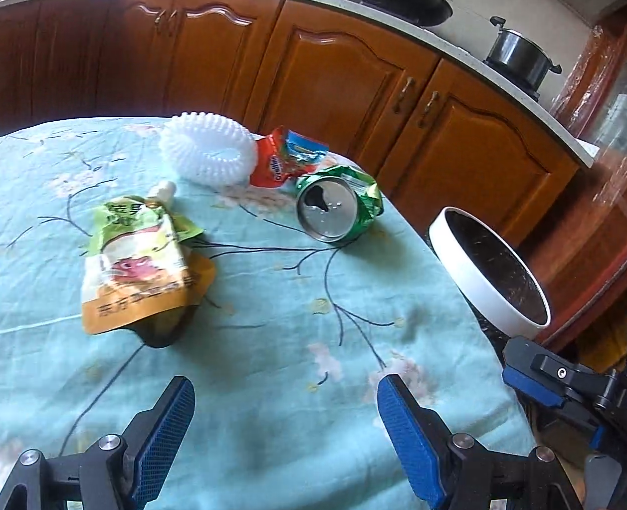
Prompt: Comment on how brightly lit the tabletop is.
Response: The tabletop is evenly and fairly brightly lit, so the items on it are easy to see.

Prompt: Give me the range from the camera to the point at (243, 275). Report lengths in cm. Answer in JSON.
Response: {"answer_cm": 19.2}

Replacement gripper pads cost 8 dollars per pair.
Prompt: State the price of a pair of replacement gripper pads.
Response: 8 dollars per pair

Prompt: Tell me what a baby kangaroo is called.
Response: A baby kangaroo is called a joey.

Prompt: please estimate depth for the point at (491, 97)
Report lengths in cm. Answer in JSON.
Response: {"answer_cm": 59.7}

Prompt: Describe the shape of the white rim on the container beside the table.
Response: The rim is round and looks like an oval from this angle.

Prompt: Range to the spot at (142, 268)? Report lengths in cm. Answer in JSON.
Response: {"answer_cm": 12.3}

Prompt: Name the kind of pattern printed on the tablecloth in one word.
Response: Floral

